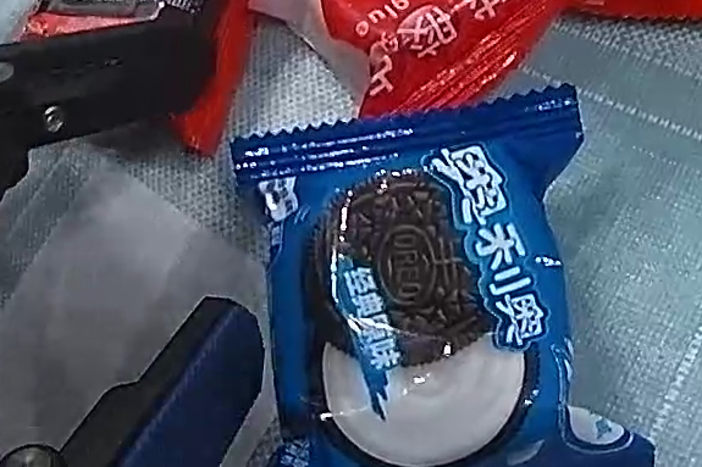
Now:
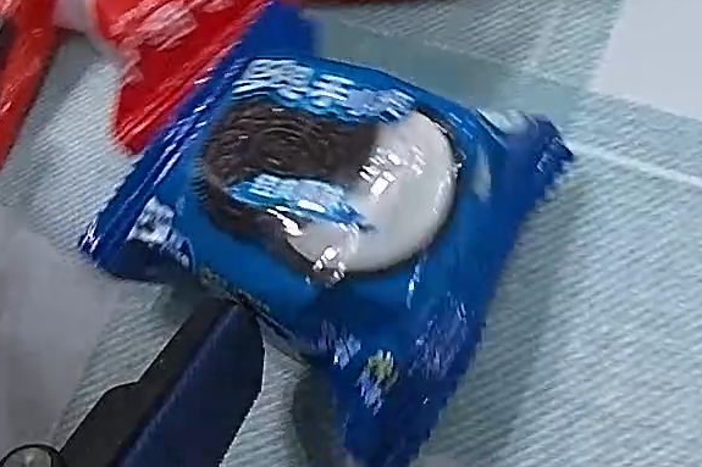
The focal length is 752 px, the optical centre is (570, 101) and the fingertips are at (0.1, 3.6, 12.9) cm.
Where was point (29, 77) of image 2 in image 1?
[234, 64]
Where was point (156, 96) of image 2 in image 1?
[407, 107]
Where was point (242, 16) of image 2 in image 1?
[505, 27]
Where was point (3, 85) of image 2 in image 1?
[218, 68]
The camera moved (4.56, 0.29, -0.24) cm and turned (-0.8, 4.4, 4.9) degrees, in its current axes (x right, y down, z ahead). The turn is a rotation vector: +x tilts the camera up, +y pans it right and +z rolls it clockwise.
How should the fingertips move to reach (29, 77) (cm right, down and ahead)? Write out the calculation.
In image 1: (234, 64)
Lens distortion: too large to triangulate
Depth ~ 16.2 cm
Right of the camera ~ -14.4 cm
Down from the camera ~ -0.6 cm
Offset = (right, down, depth) - fingertips = (-14.4, -0.6, 16.2) - (0.1, 3.6, 12.9) = (-14.5, -4.2, 3.3) cm
If I closed now, would that point be between the fingertips? no
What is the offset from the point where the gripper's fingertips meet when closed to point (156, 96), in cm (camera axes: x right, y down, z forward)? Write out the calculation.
In image 1: (407, 107)
Lens distortion: too large to triangulate
Depth ~ 14.2 cm
Right of the camera ~ -8.8 cm
Down from the camera ~ -0.1 cm
Offset = (right, down, depth) - fingertips = (-8.8, -0.1, 14.2) - (0.1, 3.6, 12.9) = (-8.9, -3.7, 1.3) cm
If I closed now, would that point be between the fingertips? no
